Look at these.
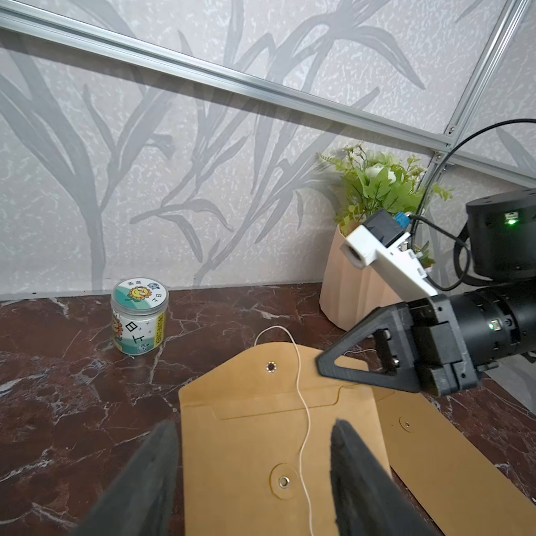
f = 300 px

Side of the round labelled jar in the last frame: left.
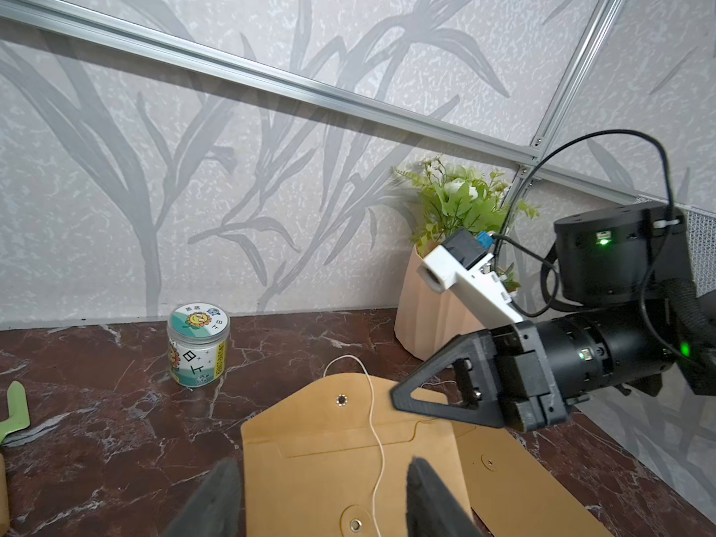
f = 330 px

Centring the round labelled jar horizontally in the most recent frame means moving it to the right.
